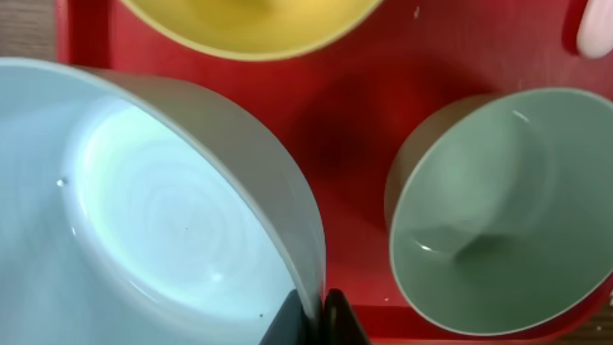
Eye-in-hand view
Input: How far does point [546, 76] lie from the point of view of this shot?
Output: About 19.6 cm
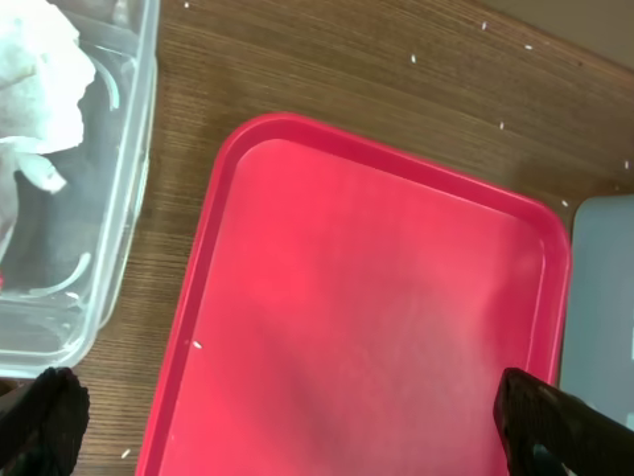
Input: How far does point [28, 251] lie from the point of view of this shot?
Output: About 23.8 cm
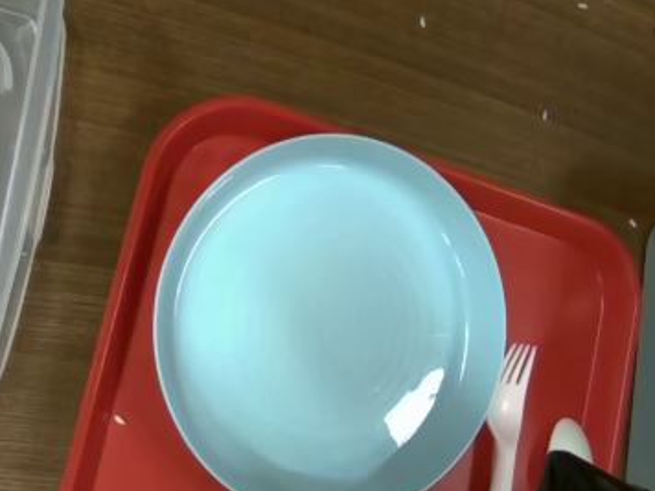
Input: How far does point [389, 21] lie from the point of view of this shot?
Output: About 34.1 cm
